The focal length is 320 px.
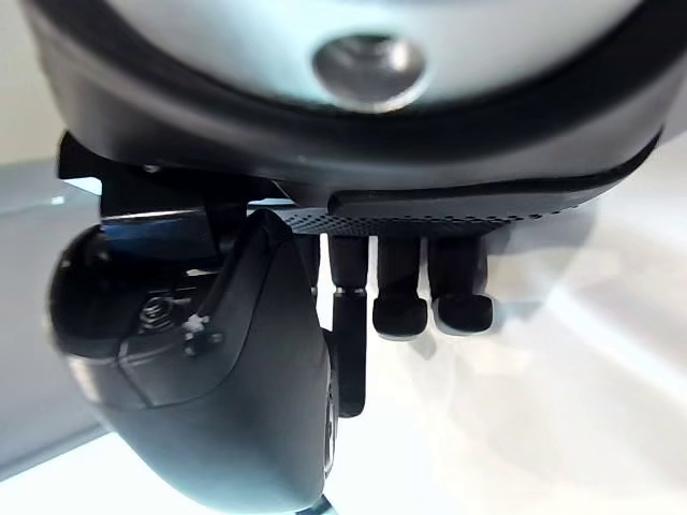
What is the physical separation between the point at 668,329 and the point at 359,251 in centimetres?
10.6

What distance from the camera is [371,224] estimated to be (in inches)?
3.73

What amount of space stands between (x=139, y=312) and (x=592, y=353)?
141mm

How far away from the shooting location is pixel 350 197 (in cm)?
6.8

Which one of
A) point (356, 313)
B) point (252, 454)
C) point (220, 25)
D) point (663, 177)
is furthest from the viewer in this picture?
point (356, 313)

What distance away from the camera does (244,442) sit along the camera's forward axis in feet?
0.192

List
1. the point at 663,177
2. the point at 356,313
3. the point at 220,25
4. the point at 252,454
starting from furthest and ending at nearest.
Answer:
the point at 356,313 > the point at 663,177 > the point at 252,454 > the point at 220,25

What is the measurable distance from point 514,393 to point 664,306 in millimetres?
68

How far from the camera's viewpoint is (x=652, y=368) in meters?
0.104

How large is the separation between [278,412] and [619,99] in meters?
0.078

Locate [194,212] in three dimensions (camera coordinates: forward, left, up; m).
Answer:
(0.055, 0.026, 0.008)

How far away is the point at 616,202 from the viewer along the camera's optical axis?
0.103 metres

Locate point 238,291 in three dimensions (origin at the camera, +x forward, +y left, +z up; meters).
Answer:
(0.054, 0.019, -0.005)

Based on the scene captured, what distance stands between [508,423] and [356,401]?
0.242 ft

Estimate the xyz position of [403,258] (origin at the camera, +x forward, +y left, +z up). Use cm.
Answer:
(14.1, -2.3, 0.2)

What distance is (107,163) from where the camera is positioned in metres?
0.061

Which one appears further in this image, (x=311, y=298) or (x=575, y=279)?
(x=575, y=279)

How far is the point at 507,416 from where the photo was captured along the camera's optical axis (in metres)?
0.149

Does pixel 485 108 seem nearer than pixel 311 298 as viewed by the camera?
Yes

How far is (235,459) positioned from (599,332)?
0.122m

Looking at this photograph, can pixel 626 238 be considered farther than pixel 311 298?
Yes

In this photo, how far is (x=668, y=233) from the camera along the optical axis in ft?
0.312

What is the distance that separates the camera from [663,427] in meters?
0.104
